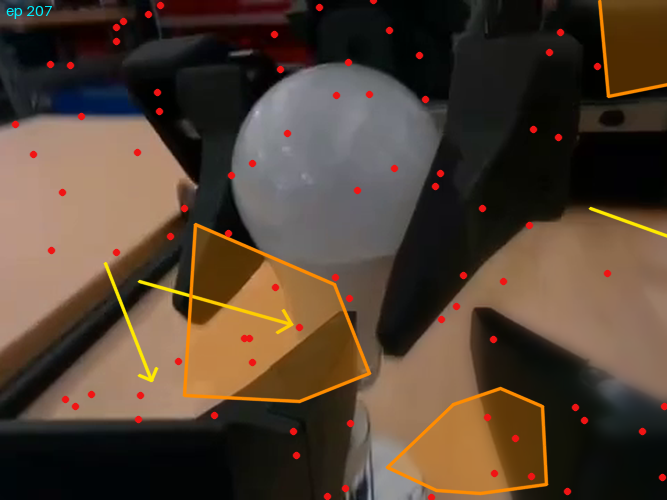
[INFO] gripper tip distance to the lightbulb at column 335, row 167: 1.7 inches.
